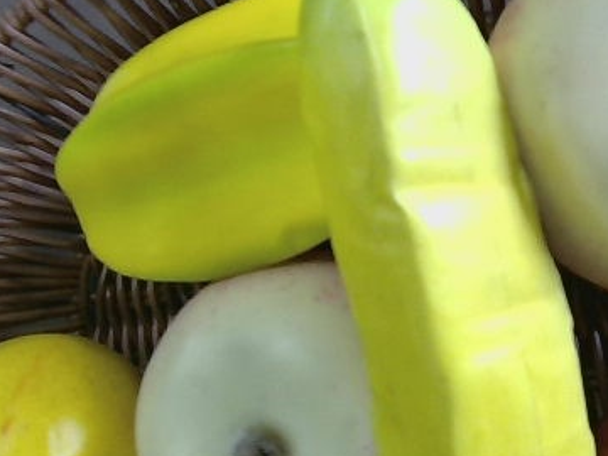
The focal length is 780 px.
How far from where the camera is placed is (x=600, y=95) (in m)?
0.130

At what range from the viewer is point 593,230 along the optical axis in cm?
13.6

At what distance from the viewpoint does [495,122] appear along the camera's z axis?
0.447ft

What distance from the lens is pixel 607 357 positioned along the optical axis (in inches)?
7.97

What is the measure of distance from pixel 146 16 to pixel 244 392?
4.50 inches

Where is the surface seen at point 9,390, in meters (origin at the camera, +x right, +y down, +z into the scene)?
(-0.070, 0.039, 0.195)

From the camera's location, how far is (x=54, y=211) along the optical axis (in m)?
0.256

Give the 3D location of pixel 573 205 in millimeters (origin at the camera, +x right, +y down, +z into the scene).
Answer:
(48, -4, 137)

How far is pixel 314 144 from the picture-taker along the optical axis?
145 mm

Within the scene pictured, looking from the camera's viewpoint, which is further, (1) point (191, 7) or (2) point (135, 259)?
(1) point (191, 7)

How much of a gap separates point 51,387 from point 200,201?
0.061 m

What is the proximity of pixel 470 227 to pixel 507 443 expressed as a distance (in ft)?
0.118

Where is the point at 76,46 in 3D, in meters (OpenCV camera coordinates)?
(-0.064, -0.052, 0.228)

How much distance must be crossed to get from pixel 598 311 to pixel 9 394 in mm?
150

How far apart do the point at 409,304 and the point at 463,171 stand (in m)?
0.024

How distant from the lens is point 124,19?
22.3 cm

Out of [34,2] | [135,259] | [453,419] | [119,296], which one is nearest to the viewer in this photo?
[453,419]

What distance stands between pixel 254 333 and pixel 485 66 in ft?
0.239

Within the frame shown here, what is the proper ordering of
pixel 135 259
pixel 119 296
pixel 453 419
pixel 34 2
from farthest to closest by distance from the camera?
pixel 119 296, pixel 34 2, pixel 135 259, pixel 453 419

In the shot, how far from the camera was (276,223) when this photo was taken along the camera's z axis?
174 millimetres

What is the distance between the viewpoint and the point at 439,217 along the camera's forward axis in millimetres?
127

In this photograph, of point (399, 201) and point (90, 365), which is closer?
point (399, 201)

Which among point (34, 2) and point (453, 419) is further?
point (34, 2)
